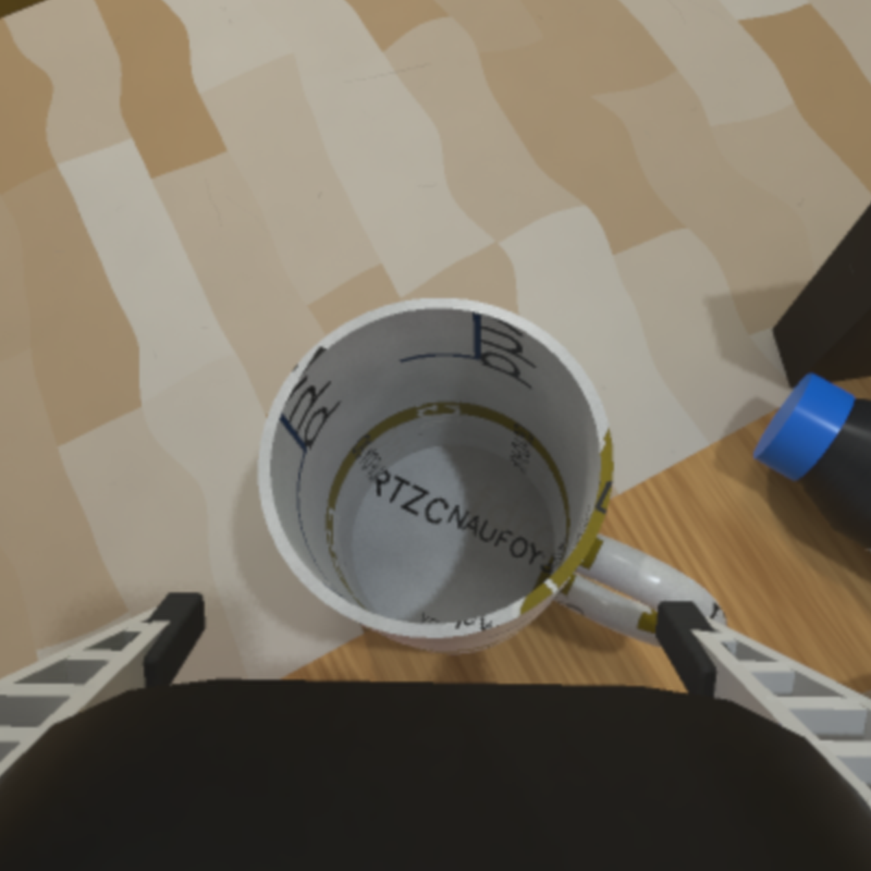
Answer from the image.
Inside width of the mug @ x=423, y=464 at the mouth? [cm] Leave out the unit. 6.9
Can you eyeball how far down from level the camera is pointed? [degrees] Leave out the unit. 70
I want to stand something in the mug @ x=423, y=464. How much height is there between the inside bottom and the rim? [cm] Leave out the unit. 9.0
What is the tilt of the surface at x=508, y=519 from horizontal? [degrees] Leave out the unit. 0
